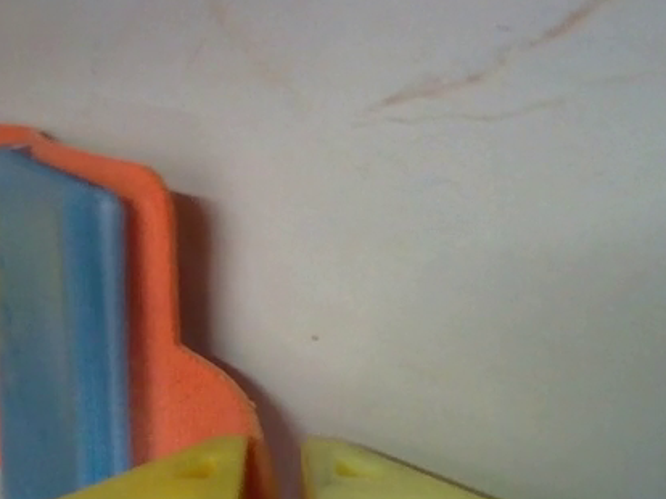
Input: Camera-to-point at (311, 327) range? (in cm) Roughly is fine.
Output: 10 centimetres
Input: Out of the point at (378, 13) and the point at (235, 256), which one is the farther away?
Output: The point at (235, 256)
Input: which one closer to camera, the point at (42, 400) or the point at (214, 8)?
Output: The point at (214, 8)
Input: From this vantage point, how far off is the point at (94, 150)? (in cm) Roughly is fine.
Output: 13 centimetres
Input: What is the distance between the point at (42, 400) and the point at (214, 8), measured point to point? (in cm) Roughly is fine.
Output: 9 centimetres
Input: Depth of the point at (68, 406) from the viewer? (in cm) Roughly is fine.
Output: 12 centimetres
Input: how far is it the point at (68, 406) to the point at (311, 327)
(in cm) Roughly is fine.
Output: 5 centimetres
